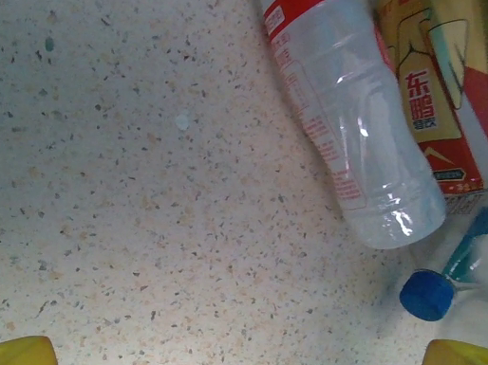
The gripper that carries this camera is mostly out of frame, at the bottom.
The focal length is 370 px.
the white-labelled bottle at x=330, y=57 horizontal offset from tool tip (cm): 4 to the right
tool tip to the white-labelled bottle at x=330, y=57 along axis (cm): 12
